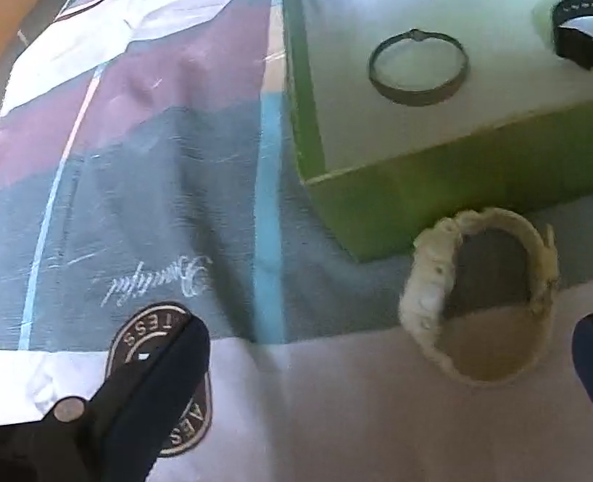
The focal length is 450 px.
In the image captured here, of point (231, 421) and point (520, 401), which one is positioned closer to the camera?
point (520, 401)

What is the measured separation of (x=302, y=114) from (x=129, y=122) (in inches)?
7.99

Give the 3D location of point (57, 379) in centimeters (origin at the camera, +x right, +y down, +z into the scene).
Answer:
(-15.5, 9.0, 24.5)

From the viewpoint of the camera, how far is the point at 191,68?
12.30 inches

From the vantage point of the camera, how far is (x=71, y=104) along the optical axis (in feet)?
1.234

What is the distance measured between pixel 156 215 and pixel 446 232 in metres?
0.175

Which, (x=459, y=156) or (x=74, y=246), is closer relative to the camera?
(x=459, y=156)

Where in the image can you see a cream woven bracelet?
(480, 296)

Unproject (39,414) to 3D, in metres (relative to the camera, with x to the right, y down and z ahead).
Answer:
(-0.172, 0.115, 0.240)

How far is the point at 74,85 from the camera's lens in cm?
39.3

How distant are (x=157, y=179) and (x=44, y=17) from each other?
1.709ft

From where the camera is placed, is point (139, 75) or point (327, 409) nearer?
point (327, 409)

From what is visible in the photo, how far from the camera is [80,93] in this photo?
1.240 feet

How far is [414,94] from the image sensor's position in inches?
8.72

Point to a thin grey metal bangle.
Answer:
(419,67)

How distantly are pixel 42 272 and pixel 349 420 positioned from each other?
0.795ft

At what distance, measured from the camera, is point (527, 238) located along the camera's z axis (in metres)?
0.162

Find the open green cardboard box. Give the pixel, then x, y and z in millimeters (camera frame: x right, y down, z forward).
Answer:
[571, 158], at (103, -30, 143)

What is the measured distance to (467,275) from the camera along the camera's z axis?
0.594 feet

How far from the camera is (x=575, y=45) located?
18.9cm
